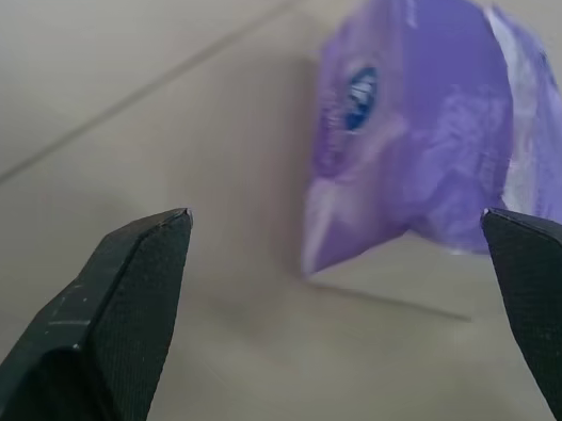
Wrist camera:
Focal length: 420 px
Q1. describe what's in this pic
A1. A blurry wrist-cam view of two dark gripper fingers open over a pale tiled surface, with a shiny purple plastic package at the upper right.

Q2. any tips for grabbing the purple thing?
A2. Center the open fingers over it first, then close gently since the plastic wrapping looks soft and may crumple or slip.

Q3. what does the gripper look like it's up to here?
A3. It seems to be reaching to pick up, or having just set down, a purple plastic package on a tiled surface.

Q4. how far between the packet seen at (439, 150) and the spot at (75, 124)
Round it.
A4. 12 centimeters

